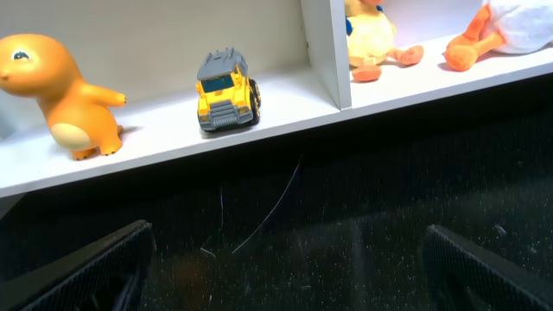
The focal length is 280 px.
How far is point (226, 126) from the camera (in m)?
0.311
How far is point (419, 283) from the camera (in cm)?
22.3
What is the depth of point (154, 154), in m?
0.309
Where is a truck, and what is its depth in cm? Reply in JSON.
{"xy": [226, 91], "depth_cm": 28.9}
